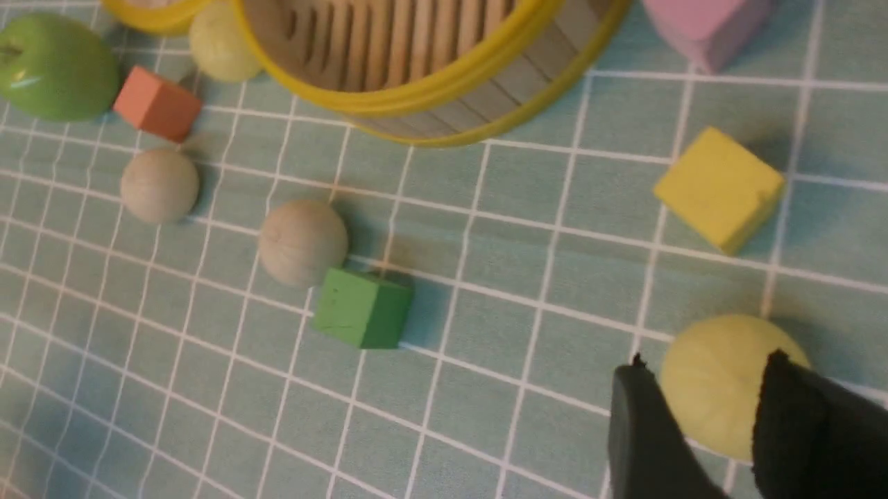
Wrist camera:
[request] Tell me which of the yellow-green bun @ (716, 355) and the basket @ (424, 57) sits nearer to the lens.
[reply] the yellow-green bun
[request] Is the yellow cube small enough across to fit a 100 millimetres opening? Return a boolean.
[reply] true
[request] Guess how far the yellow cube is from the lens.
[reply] 242 millimetres
